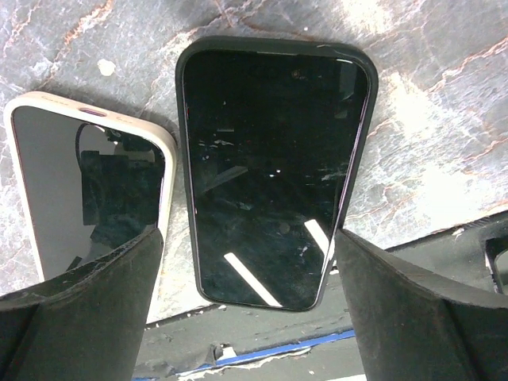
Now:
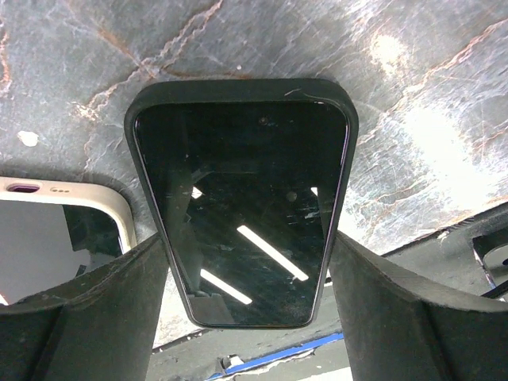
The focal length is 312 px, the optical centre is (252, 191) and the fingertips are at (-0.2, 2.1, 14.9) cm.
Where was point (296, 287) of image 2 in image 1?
[305, 261]
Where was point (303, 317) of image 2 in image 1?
[308, 300]
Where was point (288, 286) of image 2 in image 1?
[298, 258]
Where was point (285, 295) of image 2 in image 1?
[293, 270]
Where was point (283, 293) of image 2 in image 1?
[292, 267]
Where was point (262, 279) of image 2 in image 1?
[273, 247]
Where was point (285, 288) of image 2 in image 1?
[294, 261]
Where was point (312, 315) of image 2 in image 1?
[317, 298]
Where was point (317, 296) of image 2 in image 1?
[323, 277]
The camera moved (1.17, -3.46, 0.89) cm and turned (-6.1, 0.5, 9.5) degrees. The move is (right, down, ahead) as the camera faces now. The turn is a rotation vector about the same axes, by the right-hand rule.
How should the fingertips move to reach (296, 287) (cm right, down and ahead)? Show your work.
Match in image 1: (305, 261)
Lens distortion: small
With the camera's turn undone = (305, 261) rotated by (6.1, -0.5, -9.5) degrees = (309, 218)
Shift in y = 218 - 287 = -69 px
Pixels from centre = 218 - 191 = 27 px
Depth = (focal length * move down - pixels from centre * move ahead) / shift = (312 * (-3.46) - 27 * 0.89) / (-69) = (-1079.52 - 24.03) / (-69) = -1103.55 / (-69) = 16.0 cm
Right of the camera = (x - centre x) * depth / focal length = (296 - 252) * 16.0 / 312 = 2.3 cm
Down from the camera = (y - centre y) * depth / focal length = (287 - 191) * 16.0 / 312 = 4.9 cm
From the fingertips = (right, down, depth) - fingertips = (2.3, 4.9, 16.0) - (-0.2, 2.1, 14.9) = (2.5, 2.8, 1.1) cm
Between the fingers? no
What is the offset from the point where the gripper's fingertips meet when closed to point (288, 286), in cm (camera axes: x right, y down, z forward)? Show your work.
Match in image 1: (298, 258)
Lens distortion: small
With the camera's turn undone = (298, 258) rotated by (6.1, -0.5, -9.5) degrees = (302, 216)
Shift in y = 216 - 286 = -70 px
Pixels from centre = 216 - 191 = 25 px
Depth = (focal length * move down - pixels from centre * move ahead) / shift = (312 * (-3.46) - 25 * 0.89) / (-70) = (-1079.52 - 22.25) / (-70) = -1101.77 / (-70) = 15.7 cm
Right of the camera = (x - centre x) * depth / focal length = (288 - 252) * 15.7 / 312 = 1.8 cm
Down from the camera = (y - centre y) * depth / focal length = (286 - 191) * 15.7 / 312 = 4.8 cm
From the fingertips = (right, down, depth) - fingertips = (1.8, 4.8, 15.7) - (-0.2, 2.1, 14.9) = (2.0, 2.7, 0.8) cm
Between the fingers? no
